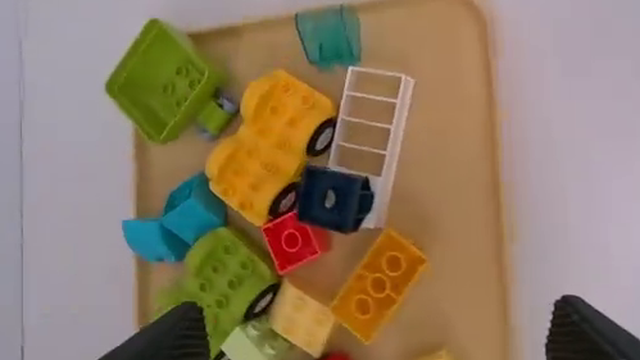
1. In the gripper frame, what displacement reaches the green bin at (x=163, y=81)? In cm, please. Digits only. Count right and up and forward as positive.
-15.0, -4.1, 26.4
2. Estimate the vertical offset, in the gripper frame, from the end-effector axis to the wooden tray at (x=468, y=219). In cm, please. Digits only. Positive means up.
-10.3
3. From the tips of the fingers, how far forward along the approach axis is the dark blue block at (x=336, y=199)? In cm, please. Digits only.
17.2
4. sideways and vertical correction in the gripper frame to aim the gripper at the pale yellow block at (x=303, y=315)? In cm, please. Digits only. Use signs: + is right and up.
-4.7, -16.5
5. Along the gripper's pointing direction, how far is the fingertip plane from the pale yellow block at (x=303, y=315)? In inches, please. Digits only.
6.6
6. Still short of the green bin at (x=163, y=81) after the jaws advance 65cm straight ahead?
no
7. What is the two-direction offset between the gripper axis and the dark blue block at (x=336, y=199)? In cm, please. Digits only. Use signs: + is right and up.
-2.3, -8.0
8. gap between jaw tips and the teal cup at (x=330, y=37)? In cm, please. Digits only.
25.5
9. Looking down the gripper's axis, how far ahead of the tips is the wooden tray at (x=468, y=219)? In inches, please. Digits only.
7.3
